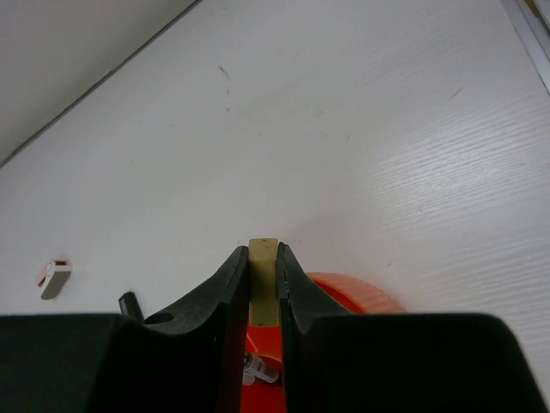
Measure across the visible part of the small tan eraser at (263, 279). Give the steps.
Actual size ≈ 3.7 cm
Edge pixels: (263, 238), (264, 326)
Size in pixels = √((264 - 263)² + (326 - 238)²) = 88 px
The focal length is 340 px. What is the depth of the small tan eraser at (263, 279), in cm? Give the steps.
Distance = focal length · actual size / size in pixels = 340 · 3.7 / 88 = 14.3 cm
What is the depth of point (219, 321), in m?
0.074
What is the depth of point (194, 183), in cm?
40.1
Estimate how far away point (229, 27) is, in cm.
40.8
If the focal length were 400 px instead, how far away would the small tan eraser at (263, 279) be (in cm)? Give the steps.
Distance = focal length · actual size / size in pixels = 400 · 3.7 / 88 = 16.8 cm
